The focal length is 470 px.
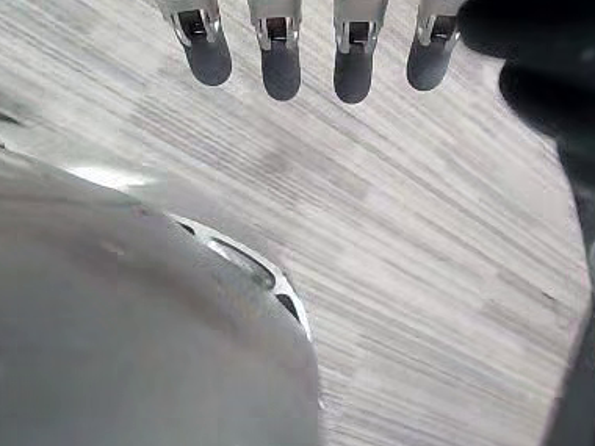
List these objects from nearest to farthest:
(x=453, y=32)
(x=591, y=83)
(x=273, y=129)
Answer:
(x=591, y=83) → (x=453, y=32) → (x=273, y=129)

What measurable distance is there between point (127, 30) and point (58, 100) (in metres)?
0.111

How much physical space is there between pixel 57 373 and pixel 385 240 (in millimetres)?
615

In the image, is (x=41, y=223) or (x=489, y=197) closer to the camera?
(x=41, y=223)

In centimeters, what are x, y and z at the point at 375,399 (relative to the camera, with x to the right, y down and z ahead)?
(12.3, 27.7, 74.6)

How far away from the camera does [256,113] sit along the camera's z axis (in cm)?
61.9

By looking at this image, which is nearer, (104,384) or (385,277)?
(104,384)

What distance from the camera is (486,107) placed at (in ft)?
2.398

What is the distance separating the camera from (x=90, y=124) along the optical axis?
0.552m

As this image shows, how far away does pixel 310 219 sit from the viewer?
2.201 ft

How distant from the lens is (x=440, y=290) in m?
0.763

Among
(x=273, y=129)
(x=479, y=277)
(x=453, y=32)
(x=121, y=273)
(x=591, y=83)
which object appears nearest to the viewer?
(x=591, y=83)

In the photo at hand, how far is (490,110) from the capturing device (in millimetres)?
735

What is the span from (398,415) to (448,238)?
0.296m

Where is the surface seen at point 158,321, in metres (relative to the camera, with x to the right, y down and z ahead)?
(-0.048, 0.035, 0.172)

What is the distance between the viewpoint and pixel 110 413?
0.136 m

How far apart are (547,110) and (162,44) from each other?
0.568 meters

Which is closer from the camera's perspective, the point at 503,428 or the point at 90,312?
the point at 90,312

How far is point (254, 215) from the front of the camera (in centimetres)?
63.5

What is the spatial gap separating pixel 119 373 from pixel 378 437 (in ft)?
2.320

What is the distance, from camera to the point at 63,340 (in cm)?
14.3

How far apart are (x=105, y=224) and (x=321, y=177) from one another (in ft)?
1.588

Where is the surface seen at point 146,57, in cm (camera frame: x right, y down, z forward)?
(-17.6, -19.4, 56.2)
